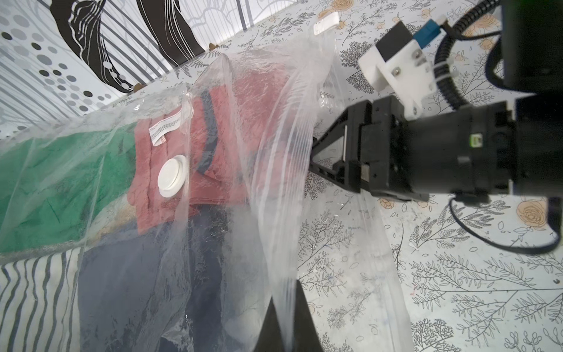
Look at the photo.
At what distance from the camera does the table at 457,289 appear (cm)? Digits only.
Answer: 19.6
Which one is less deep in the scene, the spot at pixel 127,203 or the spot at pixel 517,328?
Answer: spot at pixel 517,328
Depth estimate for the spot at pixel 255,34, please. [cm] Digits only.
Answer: 38.5
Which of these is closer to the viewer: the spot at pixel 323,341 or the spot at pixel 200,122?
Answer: spot at pixel 323,341
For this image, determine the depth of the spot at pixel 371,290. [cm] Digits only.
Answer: 20.8
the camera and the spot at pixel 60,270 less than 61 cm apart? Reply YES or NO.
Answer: YES
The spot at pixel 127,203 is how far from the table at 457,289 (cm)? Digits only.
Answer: 38.5
